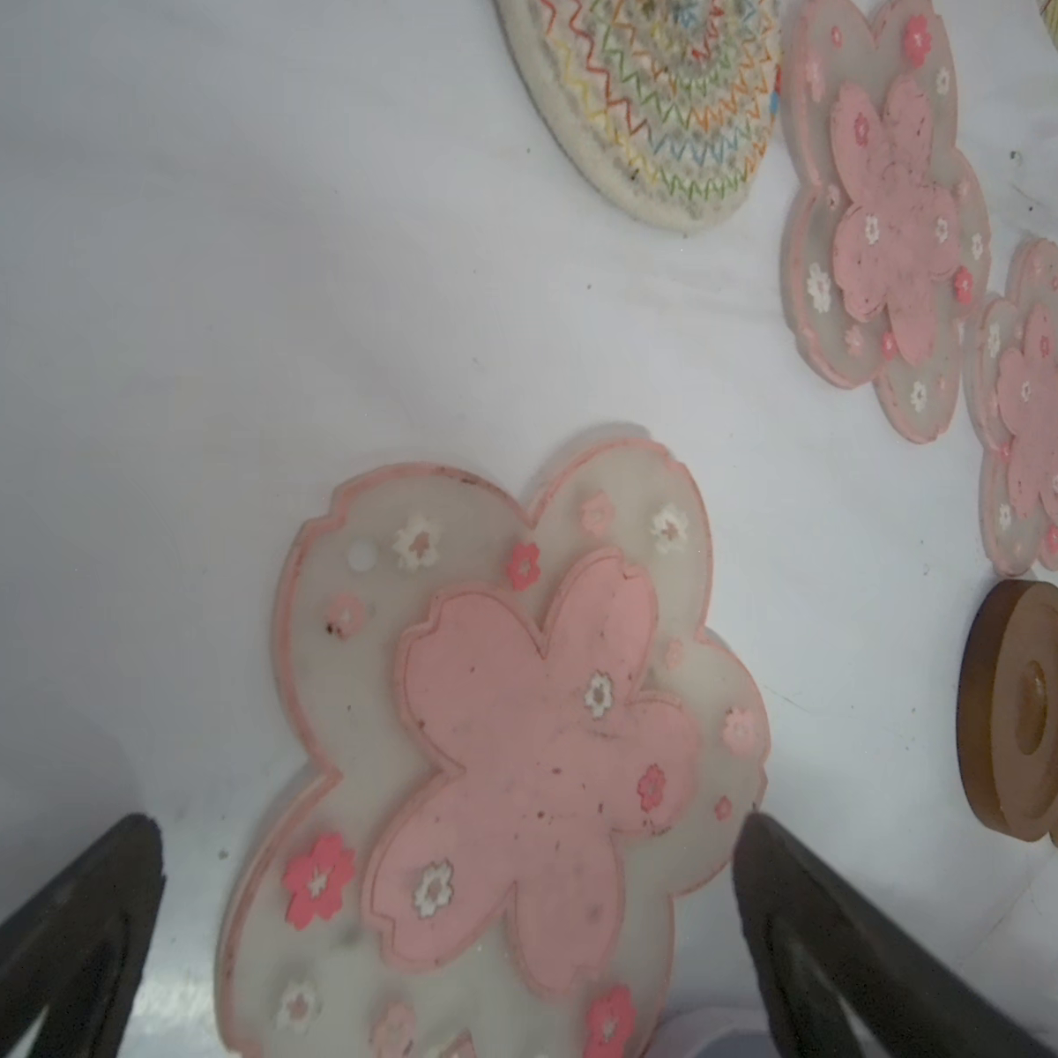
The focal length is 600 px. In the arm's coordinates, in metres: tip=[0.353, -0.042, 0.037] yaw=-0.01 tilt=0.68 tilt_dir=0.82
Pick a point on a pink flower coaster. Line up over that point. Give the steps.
Pink flower coaster: at (525, 733)
Spot straight below the gripper: (368, 783)
Offset right in the picture ~ 0.040 m
Offset up in the picture ~ 0.003 m
Picture right, in the arm's axes = (cos(yaw), sin(yaw)) = (cos(-0.01), sin(-0.01)) = (1.000, -0.010)
Picture up, in the arm's axes = (-sin(yaw), cos(yaw)) = (0.010, 1.000)
Move = offset right * picture right + offset up * picture up = 0.040 * (1.000, -0.010) + 0.003 * (0.010, 1.000) = (0.040, 0.003) m
New position = tip + move = (0.353, -0.042) + (0.040, 0.003) = (0.393, -0.039) m
Distance to move = sqrt(0.040**2 + 0.003**2) = 0.040 m
Already lined up (within 0.02 m)? 0.040 >= 0.02, so no
